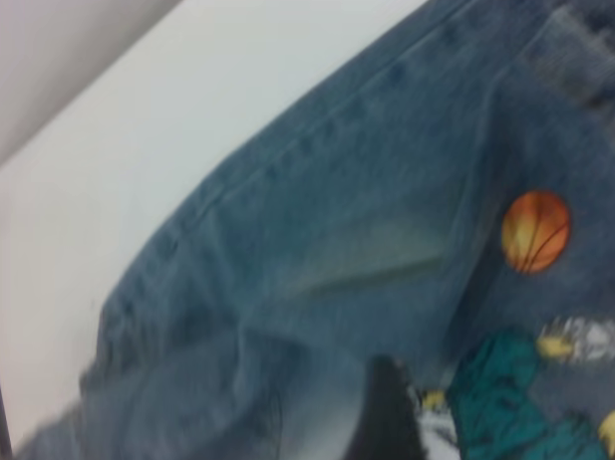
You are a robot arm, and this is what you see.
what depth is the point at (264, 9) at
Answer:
Depth: 0.303 m.
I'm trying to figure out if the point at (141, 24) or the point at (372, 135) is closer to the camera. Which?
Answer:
The point at (372, 135) is closest.
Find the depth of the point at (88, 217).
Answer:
Looks like 0.492 m.
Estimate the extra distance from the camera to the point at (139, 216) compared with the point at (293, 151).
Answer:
The point at (139, 216) is 0.127 m farther back.
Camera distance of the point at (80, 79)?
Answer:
I'd estimate 0.489 m.
